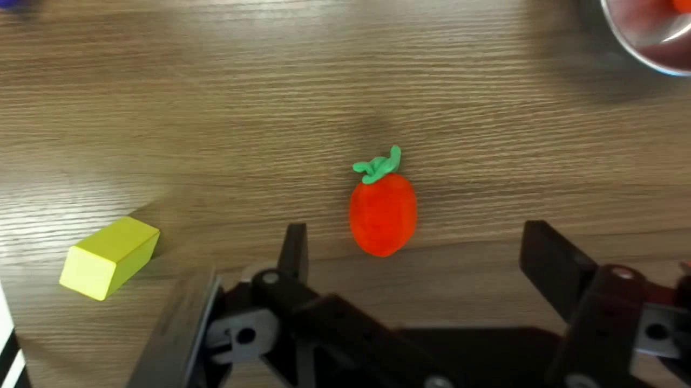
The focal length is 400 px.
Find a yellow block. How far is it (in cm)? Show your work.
Position in the image: (106, 257)
Edges: (90, 235), (128, 278)
Size in pixels = √((128 - 90)² + (278 - 235)²) = 57 px
Physical size ≈ 4.0 cm
Depth = focal length · physical size / size in pixels = 400 · 4.0 / 57 = 28.1 cm
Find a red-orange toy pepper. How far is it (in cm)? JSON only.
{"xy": [382, 198], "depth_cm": 24.8}
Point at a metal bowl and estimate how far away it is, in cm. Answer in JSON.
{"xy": [641, 25], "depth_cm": 24.7}
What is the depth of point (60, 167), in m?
0.302
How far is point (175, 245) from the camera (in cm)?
31.5
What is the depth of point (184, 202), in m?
0.305
